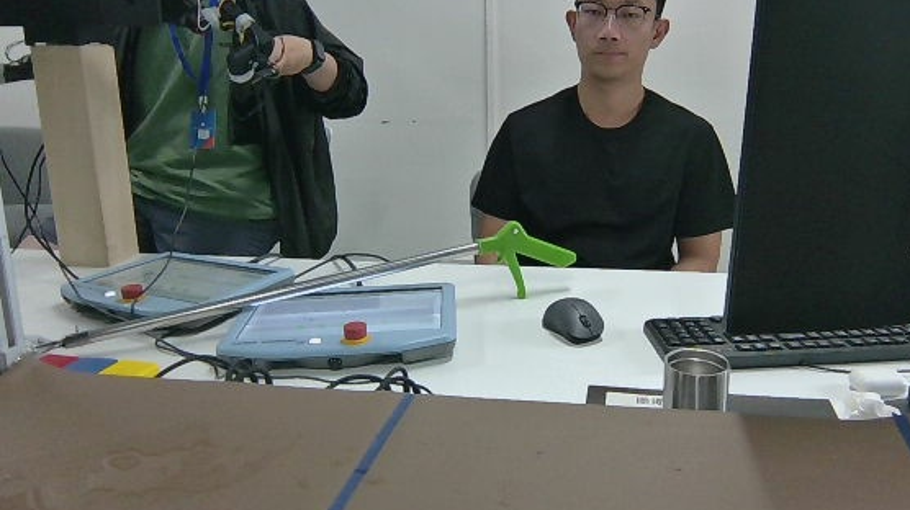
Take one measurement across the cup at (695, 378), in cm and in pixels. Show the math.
Actual size ≈ 5.2 cm
Opposite edges: (665, 377), (727, 381)
Size in the image = √((727 − 665)² + (381 − 377)²) = 62 px
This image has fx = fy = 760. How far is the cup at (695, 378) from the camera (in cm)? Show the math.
Depth = focal length × actual size ÷ size in the image = 760 × 5.2 ÷ 62 = 63.7 cm
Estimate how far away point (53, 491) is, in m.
0.511
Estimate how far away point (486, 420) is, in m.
0.606
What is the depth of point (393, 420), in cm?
60.7
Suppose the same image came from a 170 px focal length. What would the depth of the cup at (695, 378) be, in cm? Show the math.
Depth = focal length × actual size ÷ size in the image = 170 × 5.2 ÷ 62 = 14.3 cm
